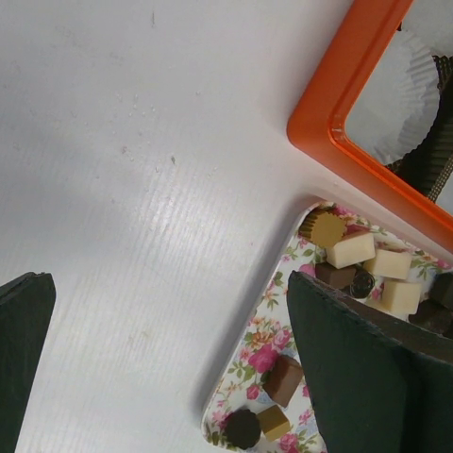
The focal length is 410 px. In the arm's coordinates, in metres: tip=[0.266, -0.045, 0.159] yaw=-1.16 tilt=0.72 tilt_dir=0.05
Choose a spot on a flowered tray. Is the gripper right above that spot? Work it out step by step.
Flowered tray: pixel (267, 340)
Going straight down, the gripper lands at: (109, 215)
Error right in the image ~ 0.123 m
Error up in the image ~ -0.107 m
Image right, in the arm's axes = (cos(yaw), sin(yaw)) = (cos(-1.16), sin(-1.16)) = (0.399, -0.917)
Image up, in the arm's axes = (-sin(yaw), cos(yaw)) = (0.917, 0.399)
Move = error right * image right + error up * image up = 0.123 * (0.399, -0.917) + (-0.107) * (0.917, 0.399) = (-0.049, -0.155) m
Goal = tip + move = (0.266, -0.045) + (-0.049, -0.155) = (0.217, -0.200) m
Length of the move = sqrt((-0.049)**2 + (-0.155)**2) = 0.163 m
Lined up (within 0.02 m)? 0.163 >= 0.02, so no
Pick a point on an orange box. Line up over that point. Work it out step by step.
Orange box: pixel (364, 44)
Going straight down, the gripper lands at: (109, 215)
Error right in the image ~ 0.162 m
Error up in the image ~ 0.112 m
Image right, in the arm's axes = (cos(yaw), sin(yaw)) = (cos(-1.16), sin(-1.16)) = (0.399, -0.917)
Image up, in the arm's axes = (-sin(yaw), cos(yaw)) = (0.917, 0.399)
Move = error right * image right + error up * image up = 0.162 * (0.399, -0.917) + 0.112 * (0.917, 0.399) = (0.167, -0.104) m
Goal = tip + move = (0.266, -0.045) + (0.167, -0.104) = (0.433, -0.149) m
Length of the move = sqrt(0.167**2 + (-0.104)**2) = 0.197 m
Already lined up (within 0.02 m)? 0.197 >= 0.02, so no
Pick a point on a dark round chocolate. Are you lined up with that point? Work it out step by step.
Dark round chocolate: pixel (242, 427)
Going straight down, the gripper lands at: (109, 215)
Error right in the image ~ 0.098 m
Error up in the image ~ -0.176 m
Image right, in the arm's axes = (cos(yaw), sin(yaw)) = (cos(-1.16), sin(-1.16)) = (0.399, -0.917)
Image up, in the arm's axes = (-sin(yaw), cos(yaw)) = (0.917, 0.399)
Move = error right * image right + error up * image up = 0.098 * (0.399, -0.917) + (-0.176) * (0.917, 0.399) = (-0.122, -0.160) m
Goal = tip + move = (0.266, -0.045) + (-0.122, -0.160) = (0.144, -0.205) m
Length of the move = sqrt((-0.122)**2 + (-0.160)**2) = 0.201 m
Lined up (within 0.02 m)? 0.201 >= 0.02, so no
